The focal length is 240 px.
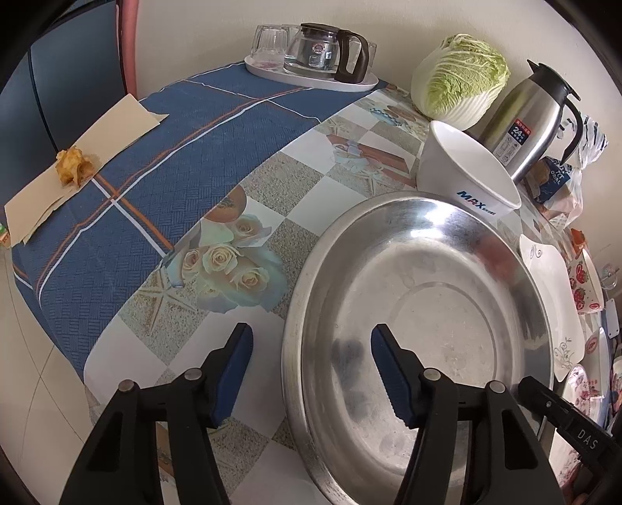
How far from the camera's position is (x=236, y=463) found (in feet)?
0.301

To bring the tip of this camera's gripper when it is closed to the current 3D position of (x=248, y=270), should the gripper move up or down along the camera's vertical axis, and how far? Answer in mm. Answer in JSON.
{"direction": "up", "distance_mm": 32}

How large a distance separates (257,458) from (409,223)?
0.186m

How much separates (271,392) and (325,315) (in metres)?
0.054

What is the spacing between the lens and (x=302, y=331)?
0.341 ft

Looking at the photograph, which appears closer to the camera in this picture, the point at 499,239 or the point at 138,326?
the point at 138,326

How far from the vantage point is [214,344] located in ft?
0.405

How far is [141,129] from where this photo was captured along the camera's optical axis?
0.656 feet

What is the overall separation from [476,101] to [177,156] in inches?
17.66

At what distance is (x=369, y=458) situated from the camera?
0.100 m

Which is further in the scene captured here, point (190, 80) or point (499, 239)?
point (190, 80)

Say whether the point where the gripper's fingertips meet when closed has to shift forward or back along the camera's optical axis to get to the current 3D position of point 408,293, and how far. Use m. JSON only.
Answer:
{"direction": "forward", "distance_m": 0.026}

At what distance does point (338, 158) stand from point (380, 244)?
4.27 inches

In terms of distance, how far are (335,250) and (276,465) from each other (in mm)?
127

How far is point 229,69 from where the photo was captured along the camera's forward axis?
326 mm

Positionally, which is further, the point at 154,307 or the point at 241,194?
the point at 241,194

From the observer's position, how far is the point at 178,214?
0.160 metres

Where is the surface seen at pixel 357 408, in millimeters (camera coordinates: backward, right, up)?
(-116, 27, -80)

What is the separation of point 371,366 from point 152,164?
25.3cm

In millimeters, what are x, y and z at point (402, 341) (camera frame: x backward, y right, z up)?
(-141, 60, -48)

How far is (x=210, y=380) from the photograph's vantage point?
72 mm

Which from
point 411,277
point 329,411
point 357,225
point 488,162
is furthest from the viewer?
point 488,162

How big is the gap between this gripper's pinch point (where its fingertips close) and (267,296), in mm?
33

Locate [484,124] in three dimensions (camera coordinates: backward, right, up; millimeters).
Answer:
(-336, 370, 303)

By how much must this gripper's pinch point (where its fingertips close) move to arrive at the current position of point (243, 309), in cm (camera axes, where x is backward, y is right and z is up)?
(-0.6, -4.0, 1.0)

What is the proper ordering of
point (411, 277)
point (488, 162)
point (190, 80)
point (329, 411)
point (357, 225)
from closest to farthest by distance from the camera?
point (329, 411) → point (357, 225) → point (411, 277) → point (488, 162) → point (190, 80)

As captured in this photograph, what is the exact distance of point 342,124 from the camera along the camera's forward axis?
0.256 meters
